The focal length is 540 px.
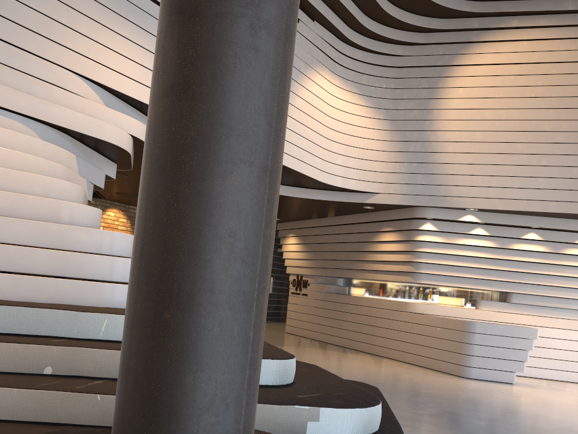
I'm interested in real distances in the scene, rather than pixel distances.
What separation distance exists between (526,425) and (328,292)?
7.28 meters

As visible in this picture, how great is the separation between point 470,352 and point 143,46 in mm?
6413

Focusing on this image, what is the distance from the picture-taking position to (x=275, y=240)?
14.1 metres

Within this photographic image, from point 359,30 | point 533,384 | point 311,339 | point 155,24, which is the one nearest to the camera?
point 155,24

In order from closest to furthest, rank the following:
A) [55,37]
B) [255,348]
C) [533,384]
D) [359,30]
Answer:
[255,348] → [55,37] → [533,384] → [359,30]

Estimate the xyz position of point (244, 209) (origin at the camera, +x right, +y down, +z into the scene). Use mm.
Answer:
(-109, -18, 1352)

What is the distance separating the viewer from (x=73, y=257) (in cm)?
364

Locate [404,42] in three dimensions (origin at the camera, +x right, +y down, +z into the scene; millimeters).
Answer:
(1942, -2896, 9431)

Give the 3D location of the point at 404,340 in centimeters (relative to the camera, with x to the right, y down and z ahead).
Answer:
(210, 224, 968)

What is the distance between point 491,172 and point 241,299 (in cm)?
818

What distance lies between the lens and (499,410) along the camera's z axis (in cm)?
607

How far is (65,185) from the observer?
13.8ft

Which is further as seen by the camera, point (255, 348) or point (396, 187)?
point (396, 187)

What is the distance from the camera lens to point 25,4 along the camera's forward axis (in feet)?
15.3

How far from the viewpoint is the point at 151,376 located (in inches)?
50.3

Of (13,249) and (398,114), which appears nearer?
(13,249)

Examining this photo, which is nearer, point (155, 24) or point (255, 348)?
point (255, 348)

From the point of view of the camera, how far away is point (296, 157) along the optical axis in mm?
8211

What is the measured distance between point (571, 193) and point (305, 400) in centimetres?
693

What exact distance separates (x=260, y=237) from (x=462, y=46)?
8.79 m

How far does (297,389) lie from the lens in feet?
10.7

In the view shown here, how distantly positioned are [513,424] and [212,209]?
522 cm

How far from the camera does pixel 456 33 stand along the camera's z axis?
30.2 ft
